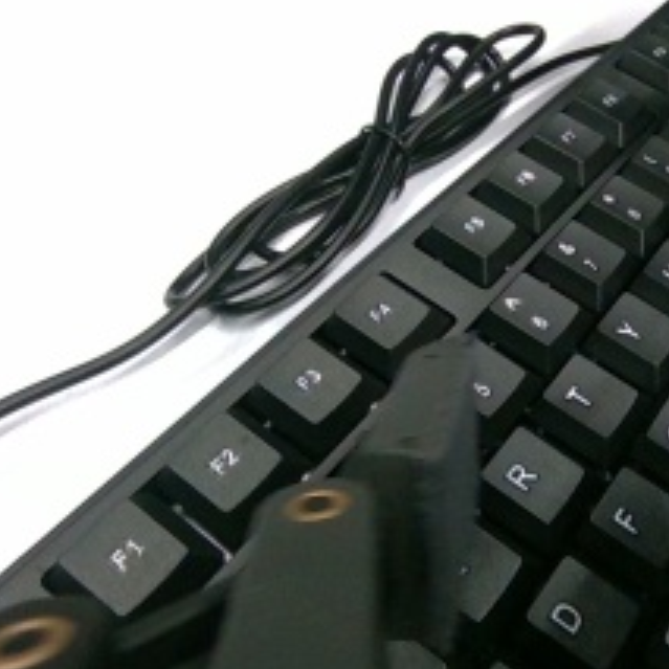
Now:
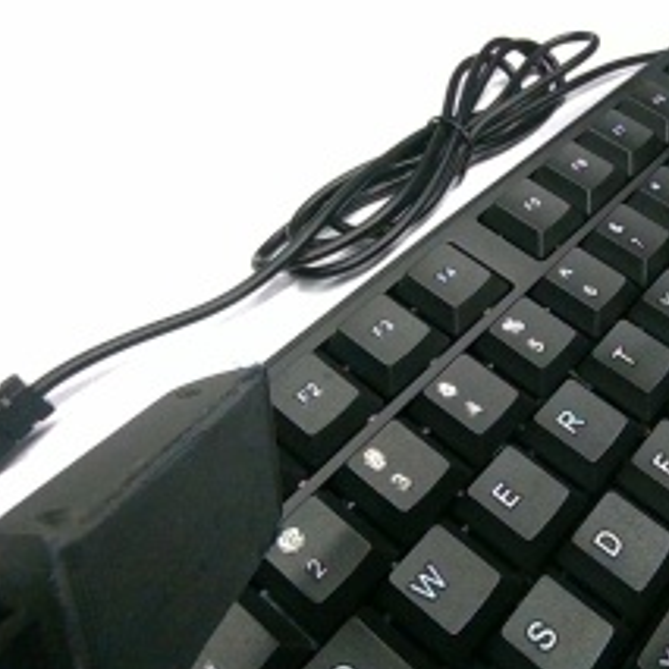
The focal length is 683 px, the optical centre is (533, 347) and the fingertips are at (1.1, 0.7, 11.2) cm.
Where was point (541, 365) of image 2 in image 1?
[488, 413]
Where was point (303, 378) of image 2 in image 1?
[216, 444]
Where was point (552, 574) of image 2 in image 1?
[504, 659]
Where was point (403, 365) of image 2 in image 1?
[333, 421]
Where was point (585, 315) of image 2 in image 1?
[536, 351]
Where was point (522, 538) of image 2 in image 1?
[471, 620]
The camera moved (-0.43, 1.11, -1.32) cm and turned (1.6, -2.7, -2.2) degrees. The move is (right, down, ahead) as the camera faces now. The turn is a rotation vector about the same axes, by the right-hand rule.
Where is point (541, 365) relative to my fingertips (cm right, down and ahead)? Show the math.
In image 1: (488, 413)
Lens distortion: small
Without the rotation = (488, 413) rotated by (-1.6, 2.7, 2.2) degrees = (517, 431)
Shift in y = 431 − 365 = 66 px
Pixels from centre = 431 − 347 = 84 px
Depth = (focal length × move down − pixels from centre × move ahead) / shift = (683 × 1.11 − 84 × (-1.32)) / 66 = (758.13 − (-110.88)) / 66 = 869.01 / 66 = 13.2 cm
Right of the camera = (x − centre x) × depth / focal length = (541 − 533) × 13.2 / 683 = 0.2 cm
Down from the camera = (y − centre y) × depth / focal length = (365 − 347) × 13.2 / 683 = 0.3 cm
From the fingertips = (right, down, depth) − fingertips = (0.2, 0.3, 13.2) − (1.1, 0.7, 11.2) = (-0.9, -0.4, 2.0) cm
Would the fingertips close on that exact spot? no
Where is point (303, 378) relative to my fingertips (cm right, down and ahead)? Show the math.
In image 1: (216, 444)
Lens distortion: small
Without the rotation = (216, 444) rotated by (-1.6, 2.7, 2.2) degrees = (249, 450)
Shift in y = 450 − 378 = 72 px
Pixels from centre = 450 − 347 = 103 px
Depth = (focal length × move down − pixels from centre × move ahead) / shift = (683 × 1.11 − 103 × (-1.32)) / 72 = (758.13 − (-135.96)) / 72 = 894.09 / 72 = 12.4 cm
Right of the camera = (x − centre x) × depth / focal length = (303 − 533) × 12.4 / 683 = -4.2 cm
Down from the camera = (y − centre y) × depth / focal length = (378 − 347) × 12.4 / 683 = 0.6 cm
From the fingertips = (right, down, depth) − fingertips = (-4.2, 0.6, 12.4) − (1.1, 0.7, 11.2) = (-5.3, -0.1, 1.2) cm
Would the fingertips close on that exact spot? no
